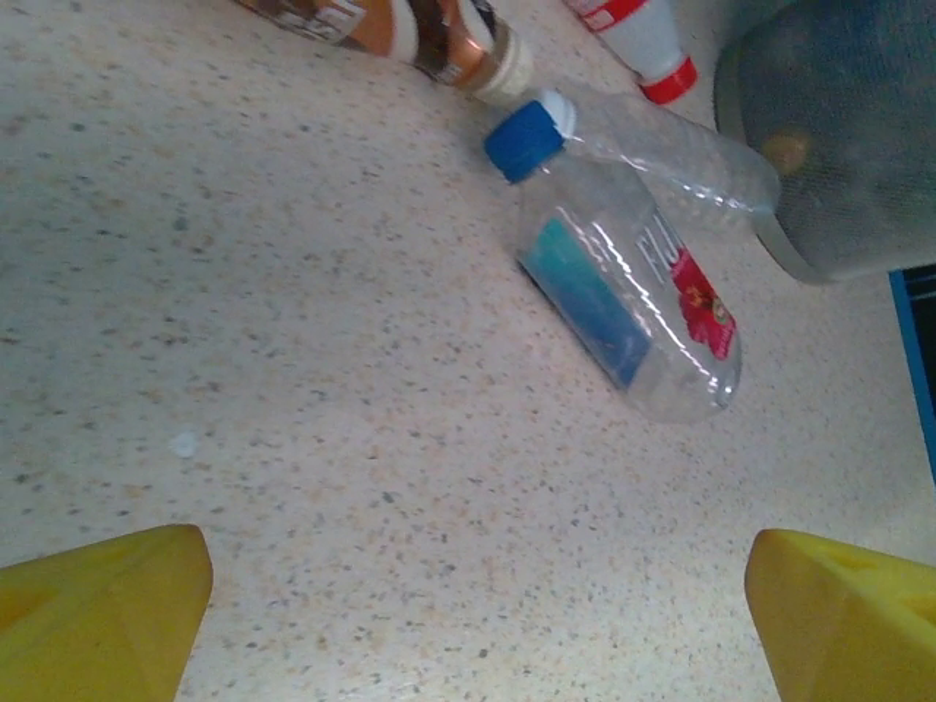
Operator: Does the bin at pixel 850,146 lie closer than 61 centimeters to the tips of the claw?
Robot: yes
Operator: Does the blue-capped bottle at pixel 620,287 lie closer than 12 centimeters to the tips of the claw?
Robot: no
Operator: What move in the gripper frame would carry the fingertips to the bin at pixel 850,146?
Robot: right: 22.8 centimeters, up: 2.7 centimeters, forward: 30.1 centimeters
